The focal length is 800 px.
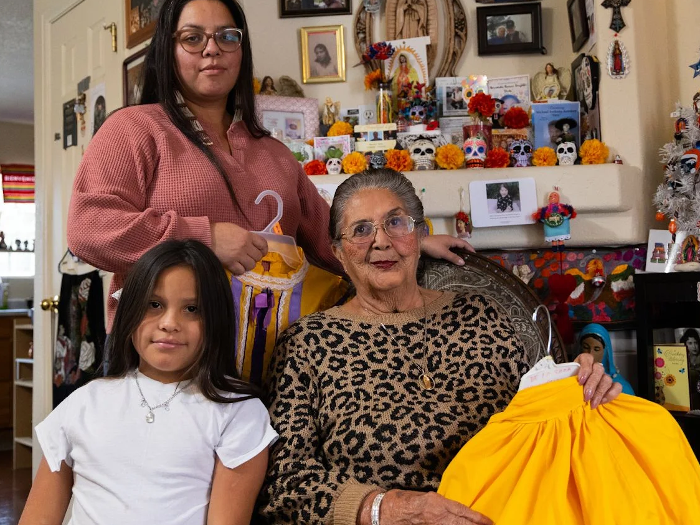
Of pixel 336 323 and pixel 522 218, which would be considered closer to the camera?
pixel 336 323

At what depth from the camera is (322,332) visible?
1669 mm

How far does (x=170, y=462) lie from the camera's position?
1473mm

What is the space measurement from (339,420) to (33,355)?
3319mm

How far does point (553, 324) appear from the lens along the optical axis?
7.11 ft

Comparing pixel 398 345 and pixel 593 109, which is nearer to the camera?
pixel 398 345

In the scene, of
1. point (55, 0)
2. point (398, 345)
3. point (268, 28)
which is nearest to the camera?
point (398, 345)

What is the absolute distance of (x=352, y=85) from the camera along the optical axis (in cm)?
320

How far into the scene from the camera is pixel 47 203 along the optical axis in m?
4.32

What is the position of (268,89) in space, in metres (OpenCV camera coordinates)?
(-0.32, -0.68, 3.12)

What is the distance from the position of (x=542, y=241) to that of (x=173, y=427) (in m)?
1.62

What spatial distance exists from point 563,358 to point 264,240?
892mm

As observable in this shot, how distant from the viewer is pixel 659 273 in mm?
2460

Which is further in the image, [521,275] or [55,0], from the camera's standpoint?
[55,0]

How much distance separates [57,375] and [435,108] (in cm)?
216

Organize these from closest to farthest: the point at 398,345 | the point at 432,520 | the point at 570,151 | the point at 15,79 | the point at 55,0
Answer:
1. the point at 432,520
2. the point at 398,345
3. the point at 570,151
4. the point at 55,0
5. the point at 15,79

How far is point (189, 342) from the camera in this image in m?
1.53

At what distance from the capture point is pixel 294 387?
161 centimetres

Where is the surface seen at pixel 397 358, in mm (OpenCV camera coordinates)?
(98, 197, 1652)

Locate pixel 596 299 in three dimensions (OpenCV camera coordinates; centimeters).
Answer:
(83, 13, 271)

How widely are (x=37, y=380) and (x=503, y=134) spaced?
288cm

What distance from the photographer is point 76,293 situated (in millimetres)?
3604

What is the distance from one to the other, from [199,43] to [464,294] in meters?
0.80
